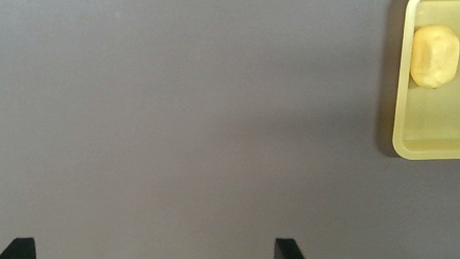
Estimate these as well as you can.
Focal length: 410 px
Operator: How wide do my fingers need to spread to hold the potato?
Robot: I'd put it at 2.6 inches.
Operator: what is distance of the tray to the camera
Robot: It's about 24.1 inches away.
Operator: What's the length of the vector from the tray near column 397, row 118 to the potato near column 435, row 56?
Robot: The distance is about 4.0 inches.
